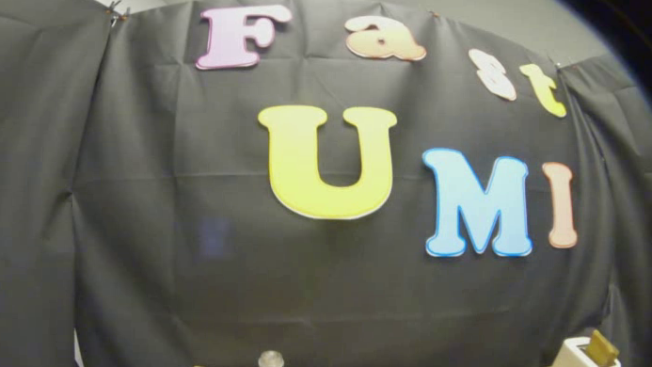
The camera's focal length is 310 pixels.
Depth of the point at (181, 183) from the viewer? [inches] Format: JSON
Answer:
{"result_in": 29.3}
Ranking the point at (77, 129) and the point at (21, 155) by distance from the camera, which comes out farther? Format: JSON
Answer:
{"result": "point at (77, 129)"}
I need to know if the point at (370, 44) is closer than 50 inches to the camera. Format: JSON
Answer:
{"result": true}
